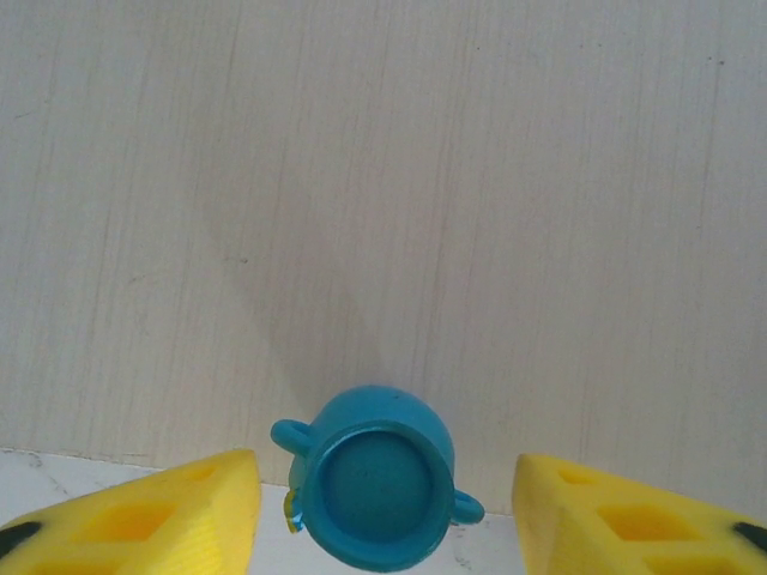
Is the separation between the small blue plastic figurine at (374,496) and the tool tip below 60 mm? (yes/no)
Yes
